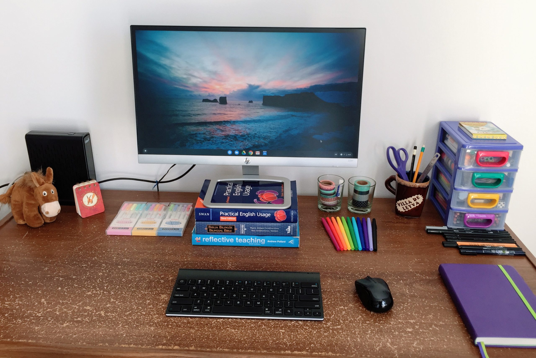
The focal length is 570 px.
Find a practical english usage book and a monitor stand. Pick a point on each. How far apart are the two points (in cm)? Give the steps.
Practical english usage book: pixel (248, 197), depth ≈ 129.3 cm
Monitor stand: pixel (249, 177), depth ≈ 138.8 cm
Gap across the image ≈ 4.6 cm
Depth gap = 138.8 − 129.3 = 9.5 cm
Straight-line distance = √(gap across the image² + depth gap²) = √(4.6² + 9.5²) = 10.6 cm
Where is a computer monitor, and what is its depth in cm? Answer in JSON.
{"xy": [248, 95], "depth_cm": 128.4}
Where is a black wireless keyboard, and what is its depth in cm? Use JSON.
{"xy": [247, 294], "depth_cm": 110.8}
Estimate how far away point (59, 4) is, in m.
1.370
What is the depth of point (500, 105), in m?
1.404
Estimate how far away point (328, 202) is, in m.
1.386
